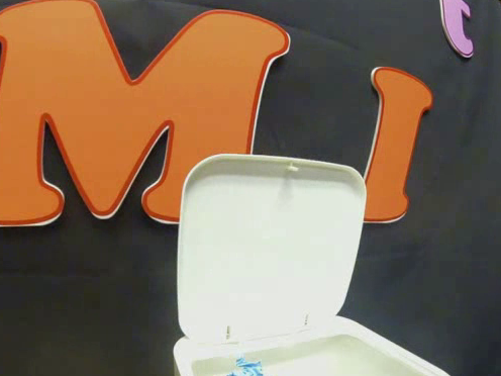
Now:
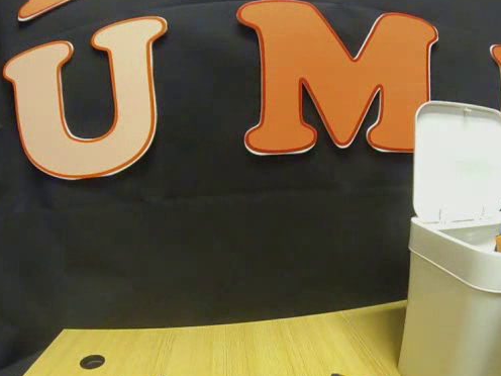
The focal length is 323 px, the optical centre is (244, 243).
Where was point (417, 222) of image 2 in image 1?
[181, 345]
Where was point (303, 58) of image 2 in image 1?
[54, 82]
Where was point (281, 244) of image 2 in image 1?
[35, 332]
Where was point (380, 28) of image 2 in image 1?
[191, 33]
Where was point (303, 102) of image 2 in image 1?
[45, 151]
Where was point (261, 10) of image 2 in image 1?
[20, 15]
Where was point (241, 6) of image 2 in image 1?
[1, 11]
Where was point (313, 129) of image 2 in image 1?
[59, 192]
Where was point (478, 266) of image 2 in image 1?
out of view
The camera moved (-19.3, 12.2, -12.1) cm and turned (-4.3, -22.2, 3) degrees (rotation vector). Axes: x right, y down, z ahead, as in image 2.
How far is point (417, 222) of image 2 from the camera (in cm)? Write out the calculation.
Same point in image 1: (181, 345)
Lens distortion: too large to triangulate
Estimated depth ≈ 41.0 cm
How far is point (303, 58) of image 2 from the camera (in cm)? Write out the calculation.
Same point in image 1: (54, 82)
Lens distortion: too large to triangulate
Estimated depth ≈ 42.4 cm
